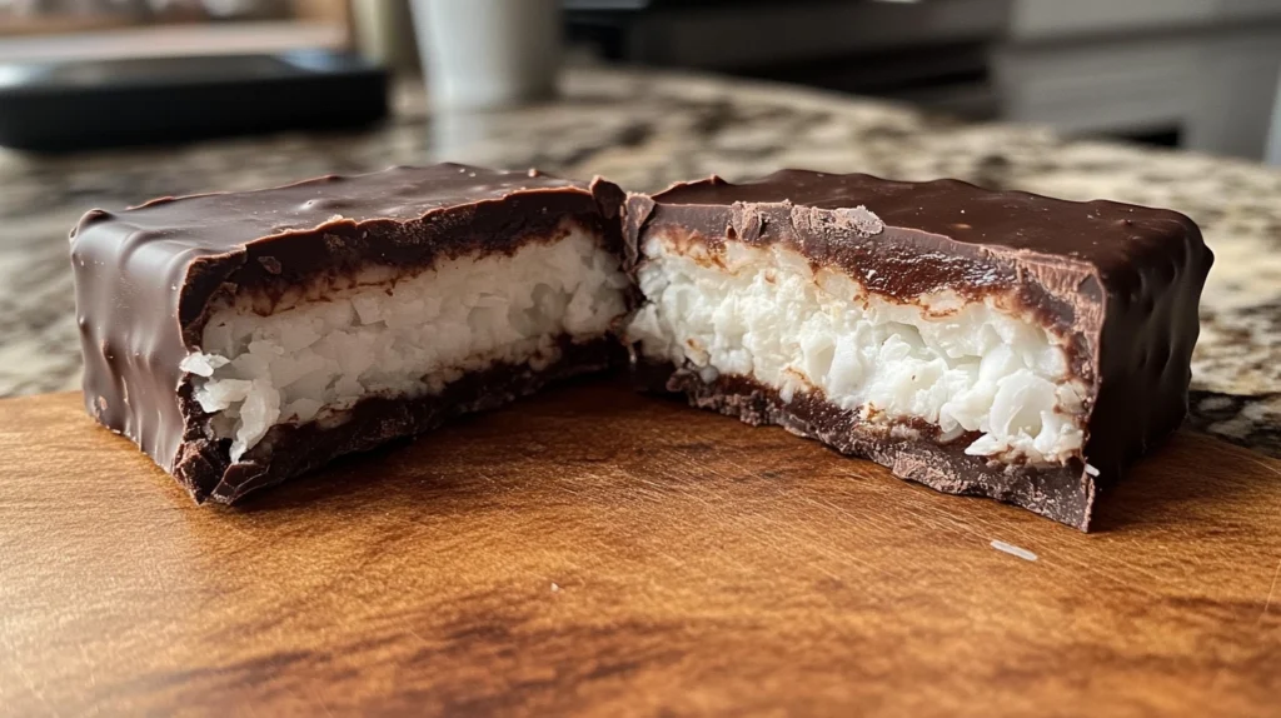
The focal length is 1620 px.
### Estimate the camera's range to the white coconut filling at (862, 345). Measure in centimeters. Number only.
12.6

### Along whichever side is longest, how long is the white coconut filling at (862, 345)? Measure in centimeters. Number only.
3.6

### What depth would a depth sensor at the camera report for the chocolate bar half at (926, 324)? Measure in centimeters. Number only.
12.1

